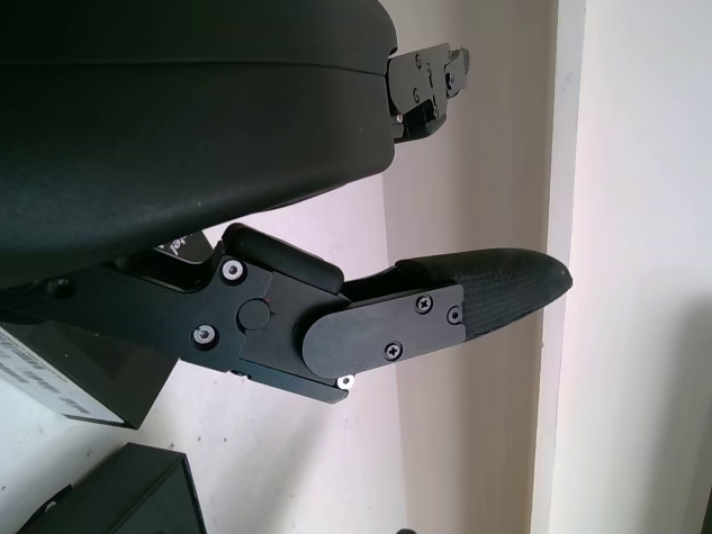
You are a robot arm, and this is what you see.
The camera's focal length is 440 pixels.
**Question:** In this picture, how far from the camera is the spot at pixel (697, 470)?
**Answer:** 60.6 centimetres

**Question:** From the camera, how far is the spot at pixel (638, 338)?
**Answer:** 56.0 centimetres

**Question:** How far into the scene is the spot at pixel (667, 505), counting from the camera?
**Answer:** 63.9 centimetres

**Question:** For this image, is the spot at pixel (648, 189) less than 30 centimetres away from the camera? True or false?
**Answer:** False

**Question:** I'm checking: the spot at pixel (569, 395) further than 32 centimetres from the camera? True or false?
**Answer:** True

